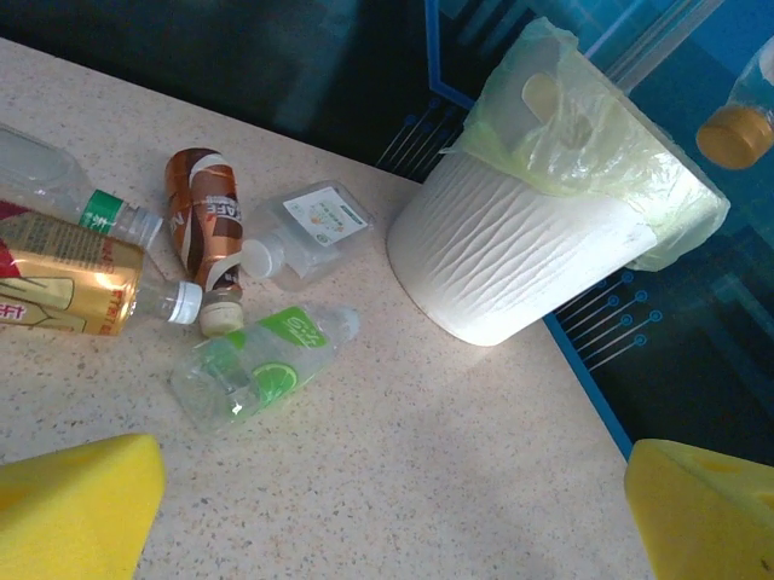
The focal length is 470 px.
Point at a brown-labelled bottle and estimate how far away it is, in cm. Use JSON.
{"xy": [203, 224], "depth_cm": 37.4}
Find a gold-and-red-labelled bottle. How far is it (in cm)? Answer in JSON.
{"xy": [61, 290], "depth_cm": 27.0}
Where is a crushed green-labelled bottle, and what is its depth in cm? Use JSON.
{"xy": [260, 369], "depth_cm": 31.2}
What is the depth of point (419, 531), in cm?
37.7
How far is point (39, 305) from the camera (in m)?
0.268
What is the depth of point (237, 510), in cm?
30.5
